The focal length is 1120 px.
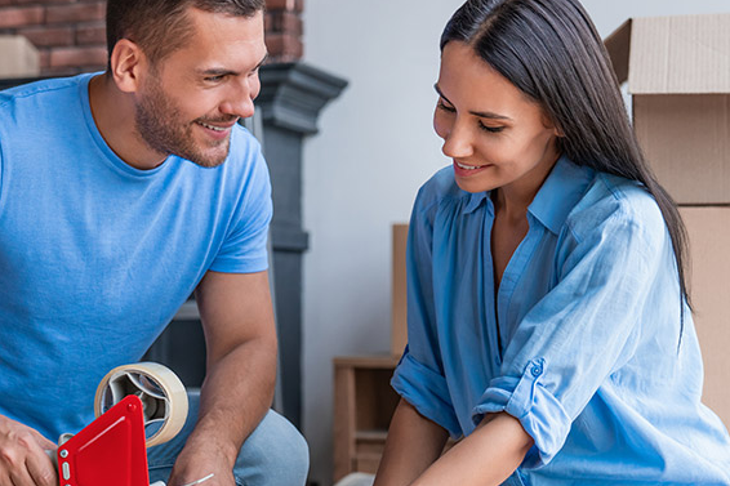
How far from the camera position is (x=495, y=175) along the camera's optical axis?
1.22 meters

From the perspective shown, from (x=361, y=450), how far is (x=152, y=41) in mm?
1847

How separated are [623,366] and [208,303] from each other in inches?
24.8

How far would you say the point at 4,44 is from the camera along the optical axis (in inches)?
130

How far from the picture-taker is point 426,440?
4.52 feet

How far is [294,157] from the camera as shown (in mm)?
3332

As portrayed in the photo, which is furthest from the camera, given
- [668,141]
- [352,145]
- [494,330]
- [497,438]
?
[352,145]

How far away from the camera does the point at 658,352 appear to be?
1.22 meters

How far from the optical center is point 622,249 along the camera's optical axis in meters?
1.15

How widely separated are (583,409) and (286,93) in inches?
82.2

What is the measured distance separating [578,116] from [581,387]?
0.95 ft

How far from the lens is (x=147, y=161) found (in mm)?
1472

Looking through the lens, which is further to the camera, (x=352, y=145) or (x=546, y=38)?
(x=352, y=145)

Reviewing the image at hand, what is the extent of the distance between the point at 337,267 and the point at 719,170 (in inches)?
73.8

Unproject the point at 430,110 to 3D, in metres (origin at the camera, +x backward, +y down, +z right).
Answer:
(-3.31, -0.39, 0.19)

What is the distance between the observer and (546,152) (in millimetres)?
1266

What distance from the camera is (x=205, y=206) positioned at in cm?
152

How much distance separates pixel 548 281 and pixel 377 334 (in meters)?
2.12

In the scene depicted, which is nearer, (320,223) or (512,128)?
(512,128)

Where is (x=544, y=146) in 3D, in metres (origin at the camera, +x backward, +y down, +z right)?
(-1.25, -0.11, 0.20)

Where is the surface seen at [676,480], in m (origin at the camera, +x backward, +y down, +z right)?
(-1.19, 0.25, 0.33)

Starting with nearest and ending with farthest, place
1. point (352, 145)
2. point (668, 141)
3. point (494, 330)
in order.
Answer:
point (494, 330)
point (668, 141)
point (352, 145)

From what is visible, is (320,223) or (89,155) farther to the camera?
(320,223)
